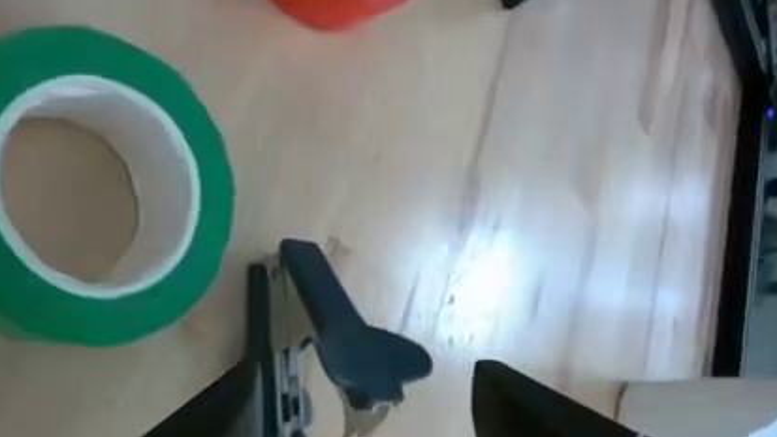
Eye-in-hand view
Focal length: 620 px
If the arm picks up objects in order from the left of the image to the right, which does it grab first, the green tape roll @ (64,181) or the black stapler remover @ (322,345)? -> the green tape roll
If someone meant to list the black stapler remover @ (322,345) and the green tape roll @ (64,181) from right to left but mistakenly went left to right, which would they name first, the black stapler remover @ (322,345) or the green tape roll @ (64,181)? -> the green tape roll
